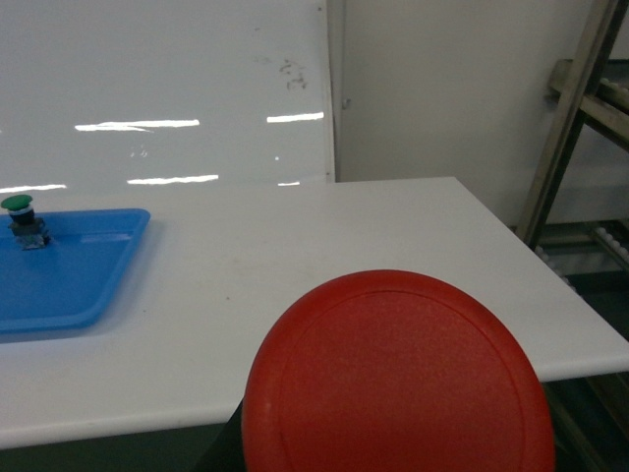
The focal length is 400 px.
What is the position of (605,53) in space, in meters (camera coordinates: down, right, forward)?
(-0.441, 0.650, 0.909)

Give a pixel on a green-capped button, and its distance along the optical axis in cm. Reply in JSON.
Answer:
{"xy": [18, 207], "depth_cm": 54.0}

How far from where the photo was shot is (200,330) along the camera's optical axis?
0.46 meters

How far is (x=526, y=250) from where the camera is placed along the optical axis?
2.026 ft

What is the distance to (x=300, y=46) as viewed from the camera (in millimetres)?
762

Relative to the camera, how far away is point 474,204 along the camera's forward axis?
736 millimetres

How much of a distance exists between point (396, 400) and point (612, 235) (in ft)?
5.53

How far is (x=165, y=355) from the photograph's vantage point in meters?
0.43

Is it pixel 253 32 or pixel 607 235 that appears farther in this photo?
pixel 607 235

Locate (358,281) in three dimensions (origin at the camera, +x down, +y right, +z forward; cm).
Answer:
(0.7, 0.6, 7.6)

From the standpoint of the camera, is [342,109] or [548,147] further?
[548,147]

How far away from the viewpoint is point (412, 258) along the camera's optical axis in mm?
595

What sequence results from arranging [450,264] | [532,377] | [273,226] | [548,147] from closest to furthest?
1. [532,377]
2. [450,264]
3. [273,226]
4. [548,147]

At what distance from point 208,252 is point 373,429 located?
551mm

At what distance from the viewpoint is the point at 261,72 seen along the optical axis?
756 mm

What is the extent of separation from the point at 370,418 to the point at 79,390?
422 mm

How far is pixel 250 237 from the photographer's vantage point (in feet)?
2.05

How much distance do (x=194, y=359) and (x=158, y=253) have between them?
21.9cm
